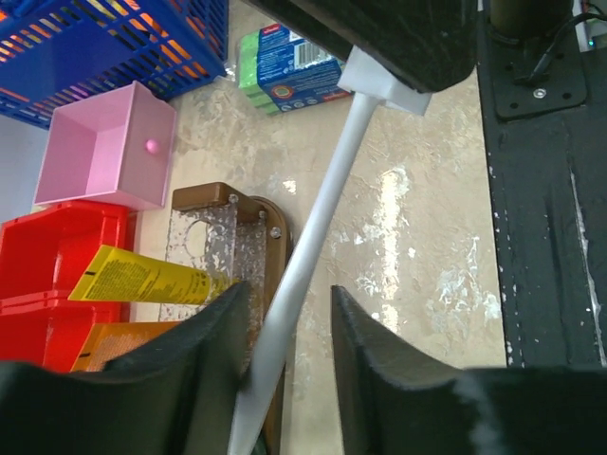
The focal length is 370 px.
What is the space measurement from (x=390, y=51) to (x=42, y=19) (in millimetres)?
464

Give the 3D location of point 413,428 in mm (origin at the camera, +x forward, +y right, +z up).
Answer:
(47, 13, -25)

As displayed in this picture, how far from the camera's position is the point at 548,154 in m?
0.316

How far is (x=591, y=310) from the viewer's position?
27.6 centimetres

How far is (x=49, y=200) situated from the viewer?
51.4cm

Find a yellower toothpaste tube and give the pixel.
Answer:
(142, 280)

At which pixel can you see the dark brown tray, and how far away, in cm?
(277,248), 37.8 cm

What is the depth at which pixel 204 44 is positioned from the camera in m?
0.455

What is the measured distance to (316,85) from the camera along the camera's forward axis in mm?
399

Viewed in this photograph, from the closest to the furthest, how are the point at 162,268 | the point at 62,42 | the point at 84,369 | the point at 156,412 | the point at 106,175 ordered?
the point at 156,412, the point at 84,369, the point at 162,268, the point at 62,42, the point at 106,175

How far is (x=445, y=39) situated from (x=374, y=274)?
297 mm

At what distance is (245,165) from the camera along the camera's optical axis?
0.457 meters

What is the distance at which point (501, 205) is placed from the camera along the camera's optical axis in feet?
1.065

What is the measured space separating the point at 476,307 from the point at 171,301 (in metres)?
0.257

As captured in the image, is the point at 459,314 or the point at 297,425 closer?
the point at 459,314

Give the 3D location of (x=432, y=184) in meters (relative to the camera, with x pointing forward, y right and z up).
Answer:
(0.357, 0.118, 0.045)

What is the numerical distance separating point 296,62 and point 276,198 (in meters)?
0.147

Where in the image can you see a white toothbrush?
(322, 200)

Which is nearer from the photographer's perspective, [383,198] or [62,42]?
[383,198]

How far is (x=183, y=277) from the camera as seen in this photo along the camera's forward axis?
29.9cm
